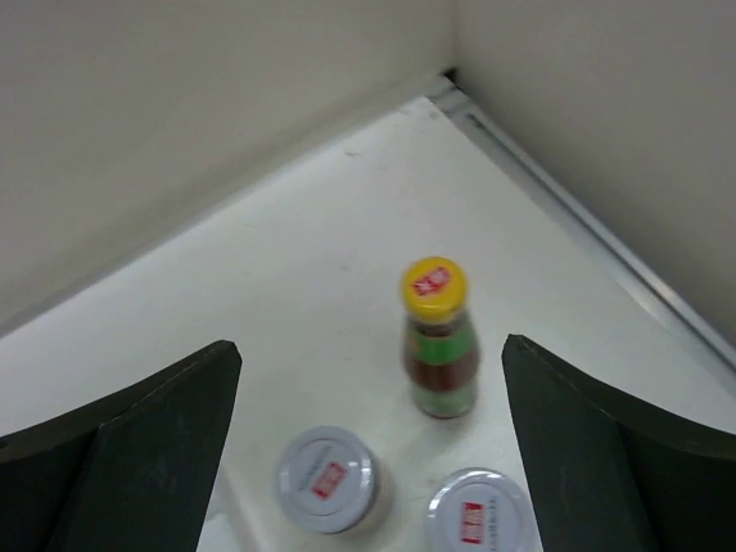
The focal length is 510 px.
For pixel (280, 348) versus pixel (262, 195), the deeper object is pixel (262, 195).
Pixel (542, 416) has a depth from the camera of 11.0 cm.
The camera sees pixel (43, 324) at a depth of 50.7 cm.
Of pixel (540, 109) and pixel (314, 487), the camera is farther from pixel (540, 109).
